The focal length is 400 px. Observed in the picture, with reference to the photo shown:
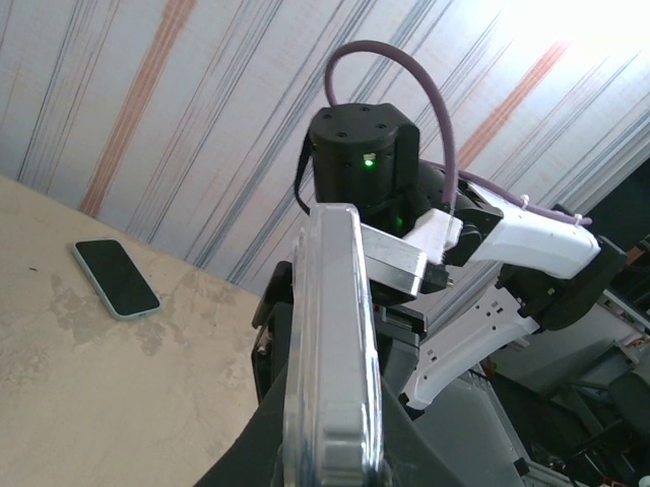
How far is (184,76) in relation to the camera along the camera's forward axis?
0.621 m

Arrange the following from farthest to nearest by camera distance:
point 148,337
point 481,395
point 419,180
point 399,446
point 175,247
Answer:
1. point 481,395
2. point 175,247
3. point 148,337
4. point 419,180
5. point 399,446

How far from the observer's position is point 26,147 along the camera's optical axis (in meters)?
0.655

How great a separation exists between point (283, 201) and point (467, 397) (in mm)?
659

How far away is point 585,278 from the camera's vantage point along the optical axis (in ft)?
1.389

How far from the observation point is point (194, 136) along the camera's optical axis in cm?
67.0

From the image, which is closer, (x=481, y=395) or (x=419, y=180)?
(x=419, y=180)

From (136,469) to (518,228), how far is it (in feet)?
1.482

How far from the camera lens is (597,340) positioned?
2.958 m

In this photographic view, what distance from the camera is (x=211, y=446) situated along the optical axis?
481 millimetres

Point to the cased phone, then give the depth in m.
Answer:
(330, 335), 0.076 m

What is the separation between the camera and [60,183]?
27.17 inches

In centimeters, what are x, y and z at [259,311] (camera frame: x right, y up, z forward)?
(-3.8, -4.4, 24.8)

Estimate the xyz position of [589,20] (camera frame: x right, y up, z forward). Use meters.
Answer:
(0.426, 0.350, 0.622)

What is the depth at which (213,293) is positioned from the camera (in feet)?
2.284

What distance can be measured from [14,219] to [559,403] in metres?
3.964

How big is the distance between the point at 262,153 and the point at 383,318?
52.1 cm

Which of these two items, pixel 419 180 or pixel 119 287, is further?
pixel 119 287
